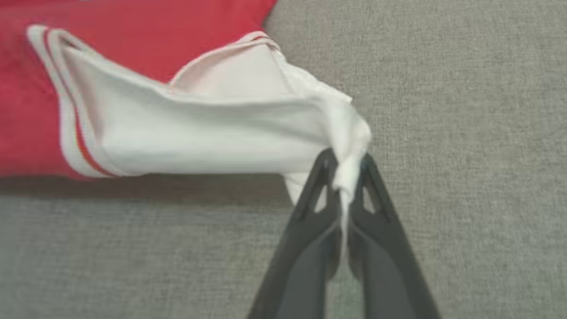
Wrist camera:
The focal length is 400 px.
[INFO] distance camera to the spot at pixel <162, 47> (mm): 240
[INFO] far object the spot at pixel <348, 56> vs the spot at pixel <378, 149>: spot at pixel <348, 56>
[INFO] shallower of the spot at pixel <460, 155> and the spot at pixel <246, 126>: spot at pixel <246, 126>
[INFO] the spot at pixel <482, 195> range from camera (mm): 157
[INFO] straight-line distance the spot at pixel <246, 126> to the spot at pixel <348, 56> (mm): 103
